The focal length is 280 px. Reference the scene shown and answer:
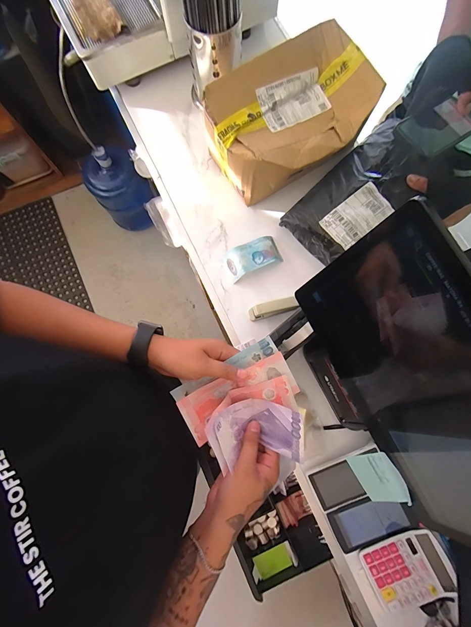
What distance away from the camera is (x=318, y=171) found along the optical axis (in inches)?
27.59

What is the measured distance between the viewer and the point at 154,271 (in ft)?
4.884

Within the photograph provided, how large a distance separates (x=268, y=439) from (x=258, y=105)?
61.8 cm

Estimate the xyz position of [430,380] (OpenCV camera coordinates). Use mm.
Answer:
(340, 116, 494)

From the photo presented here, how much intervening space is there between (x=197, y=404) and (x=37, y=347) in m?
0.199

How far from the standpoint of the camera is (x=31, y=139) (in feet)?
4.126

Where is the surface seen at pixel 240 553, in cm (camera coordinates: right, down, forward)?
(1.3, 56.9, 67.2)

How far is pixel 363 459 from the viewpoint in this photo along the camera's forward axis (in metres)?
0.436

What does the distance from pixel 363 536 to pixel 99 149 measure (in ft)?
4.683

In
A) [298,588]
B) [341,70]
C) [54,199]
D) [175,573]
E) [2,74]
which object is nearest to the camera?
[175,573]

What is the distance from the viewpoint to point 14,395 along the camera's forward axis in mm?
221

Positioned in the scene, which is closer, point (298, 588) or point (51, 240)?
point (298, 588)

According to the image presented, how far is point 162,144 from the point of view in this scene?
715mm

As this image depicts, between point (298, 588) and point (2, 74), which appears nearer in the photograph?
point (298, 588)

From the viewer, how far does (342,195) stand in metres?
0.613

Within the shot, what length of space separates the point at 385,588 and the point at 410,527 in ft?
0.405

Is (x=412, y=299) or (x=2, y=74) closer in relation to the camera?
(x=412, y=299)

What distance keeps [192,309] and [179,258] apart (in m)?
0.273

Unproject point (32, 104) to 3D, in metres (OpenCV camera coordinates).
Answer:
(-0.812, -0.836, 1.132)

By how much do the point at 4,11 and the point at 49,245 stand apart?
2.893ft

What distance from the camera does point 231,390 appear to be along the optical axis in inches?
15.30

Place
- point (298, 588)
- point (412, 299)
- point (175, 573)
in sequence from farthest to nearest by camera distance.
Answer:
point (298, 588) > point (412, 299) > point (175, 573)

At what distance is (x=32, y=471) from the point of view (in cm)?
20.4
